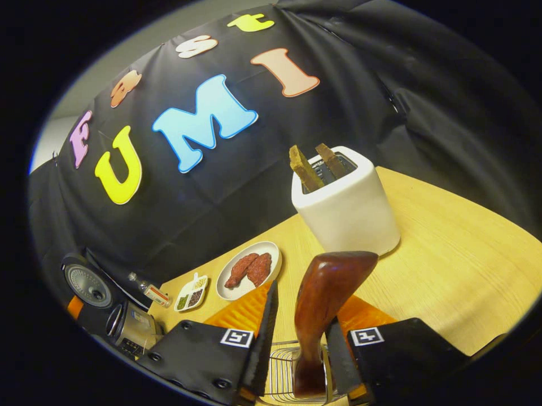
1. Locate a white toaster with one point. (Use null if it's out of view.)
<345, 208>
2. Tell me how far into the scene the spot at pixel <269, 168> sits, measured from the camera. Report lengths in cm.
Approximately 58.6 cm.
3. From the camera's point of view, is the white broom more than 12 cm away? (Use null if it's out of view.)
null
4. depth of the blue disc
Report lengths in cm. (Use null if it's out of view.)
null
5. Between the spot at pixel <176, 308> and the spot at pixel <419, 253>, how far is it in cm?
About 62.9 cm apart.
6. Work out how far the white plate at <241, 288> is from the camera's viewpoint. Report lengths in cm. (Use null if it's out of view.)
I'd say 35.9 cm.
